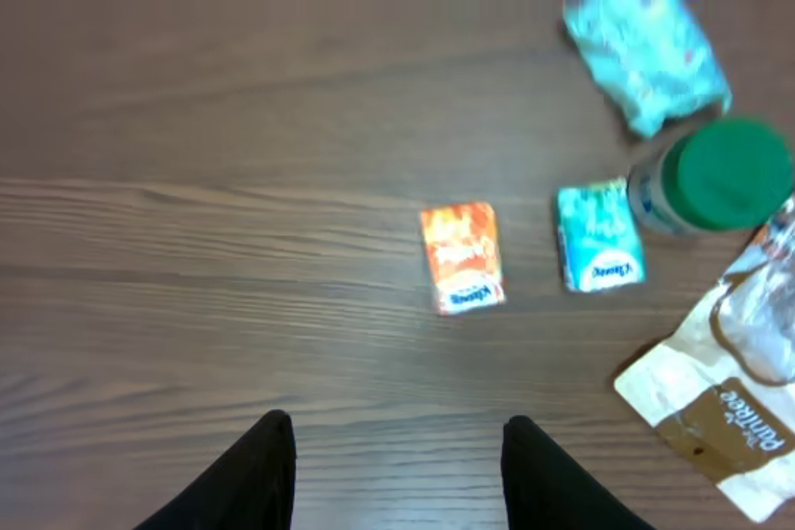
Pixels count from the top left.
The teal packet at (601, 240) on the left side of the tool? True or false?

false

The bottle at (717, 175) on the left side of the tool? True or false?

false

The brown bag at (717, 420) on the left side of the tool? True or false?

false

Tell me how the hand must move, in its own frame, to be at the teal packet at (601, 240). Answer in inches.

right 5.1 in, down 2.1 in and forward 9.3 in

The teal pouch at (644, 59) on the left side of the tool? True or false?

false

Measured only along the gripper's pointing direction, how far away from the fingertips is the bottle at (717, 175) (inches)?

approximately 7.8 in

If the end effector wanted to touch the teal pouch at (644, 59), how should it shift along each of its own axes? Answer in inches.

right 6.4 in, up 2.5 in and forward 11.5 in

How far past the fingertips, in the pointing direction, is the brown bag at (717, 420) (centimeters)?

approximately 18.2 cm

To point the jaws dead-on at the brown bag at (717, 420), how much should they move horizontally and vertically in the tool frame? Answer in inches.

right 8.3 in and down 6.4 in

